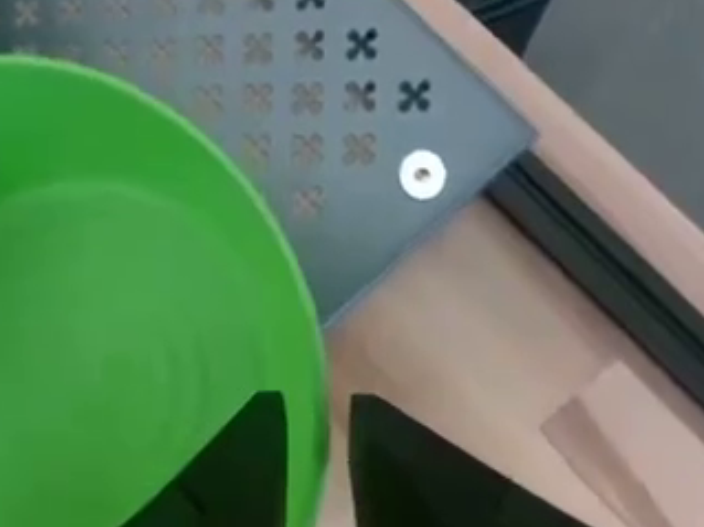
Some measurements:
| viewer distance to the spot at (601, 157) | 11 in |
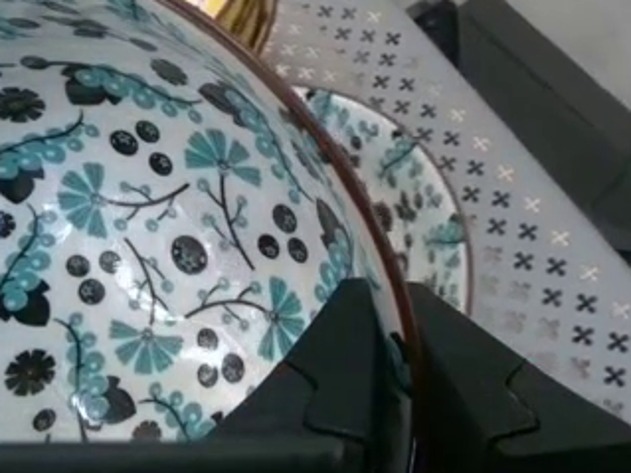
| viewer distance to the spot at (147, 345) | 6 in |
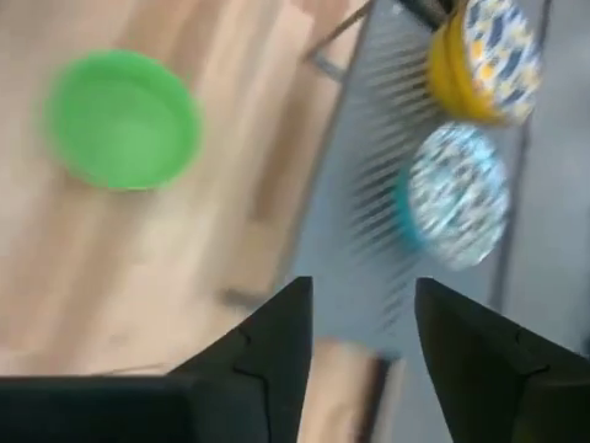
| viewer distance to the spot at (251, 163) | 18 in |
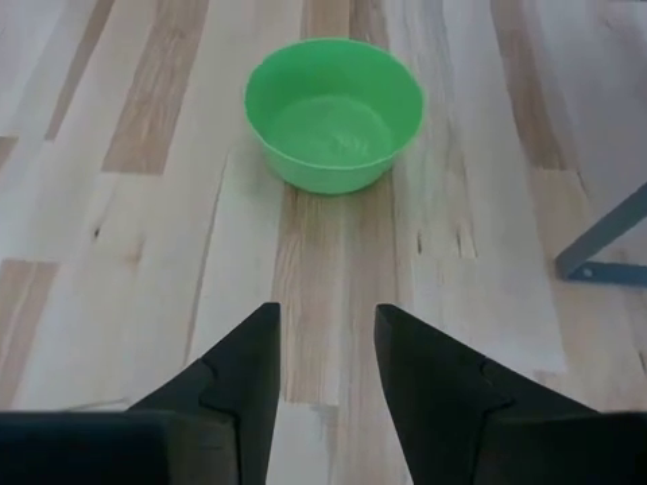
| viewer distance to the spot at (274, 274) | 11 in |
